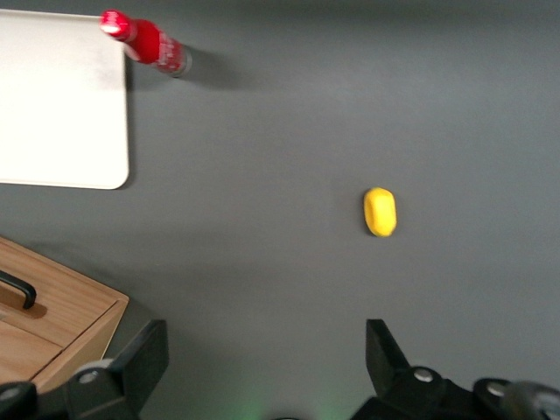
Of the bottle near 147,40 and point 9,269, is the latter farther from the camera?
yes

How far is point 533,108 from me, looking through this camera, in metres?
Approximately 0.54 metres.

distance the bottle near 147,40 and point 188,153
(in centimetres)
Somewhere around 19 centimetres.

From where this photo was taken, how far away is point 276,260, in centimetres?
It's about 60 centimetres away.

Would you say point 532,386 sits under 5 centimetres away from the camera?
no

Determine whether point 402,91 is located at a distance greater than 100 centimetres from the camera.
no

